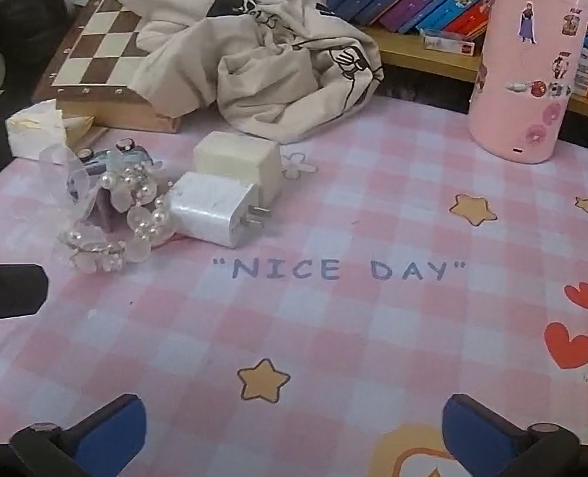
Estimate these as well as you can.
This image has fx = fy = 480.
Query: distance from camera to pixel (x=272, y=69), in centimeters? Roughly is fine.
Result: approx. 39 cm
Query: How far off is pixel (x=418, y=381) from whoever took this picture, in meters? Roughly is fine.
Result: approx. 0.24 m
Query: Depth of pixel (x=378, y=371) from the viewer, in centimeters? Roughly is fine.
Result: approx. 24 cm
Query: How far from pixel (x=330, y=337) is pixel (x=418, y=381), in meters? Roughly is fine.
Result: approx. 0.05 m
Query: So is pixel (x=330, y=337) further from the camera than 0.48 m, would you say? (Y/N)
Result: N
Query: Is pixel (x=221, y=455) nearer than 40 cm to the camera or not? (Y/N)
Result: Y
